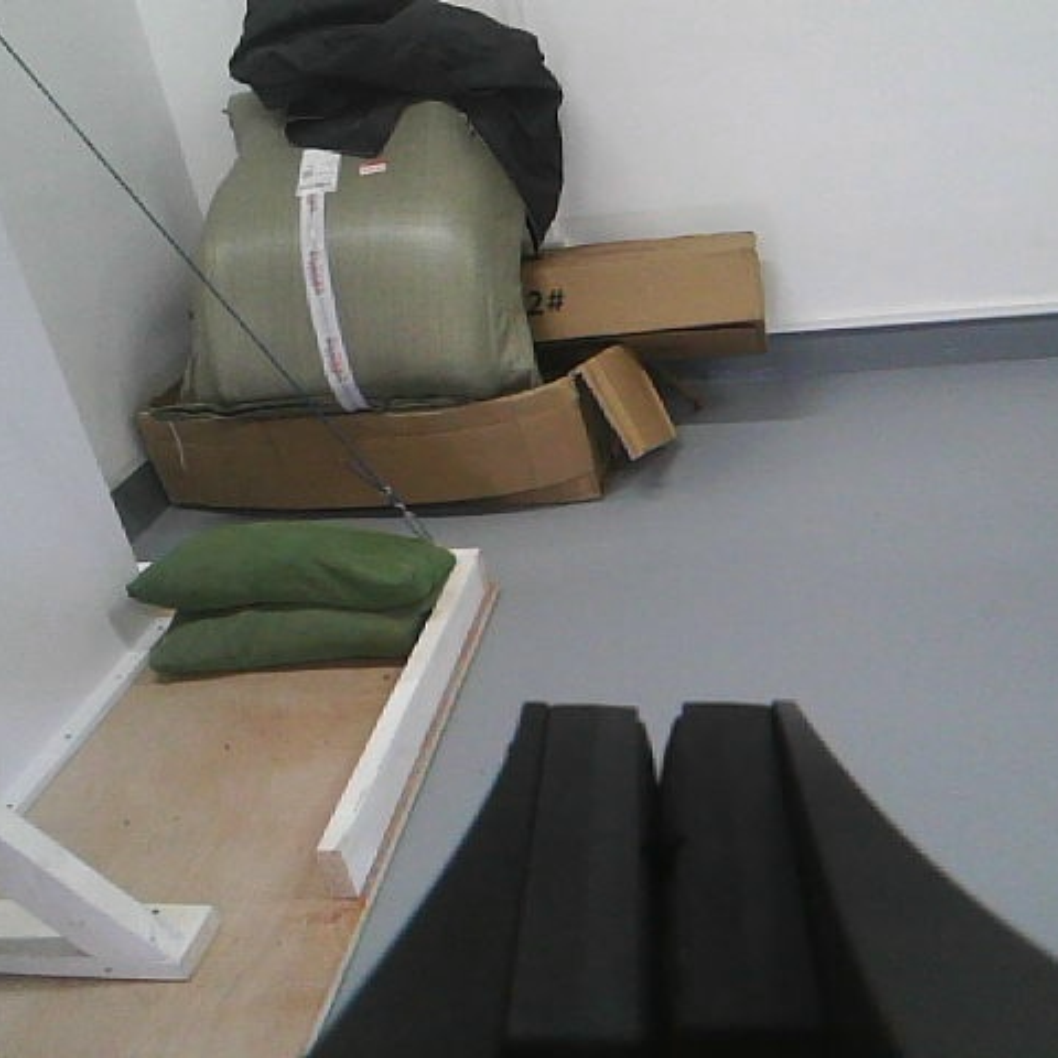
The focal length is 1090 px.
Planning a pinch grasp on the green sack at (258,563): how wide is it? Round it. 13 cm.
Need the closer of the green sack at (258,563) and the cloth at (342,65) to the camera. The green sack.
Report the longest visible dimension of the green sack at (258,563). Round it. 45 cm.
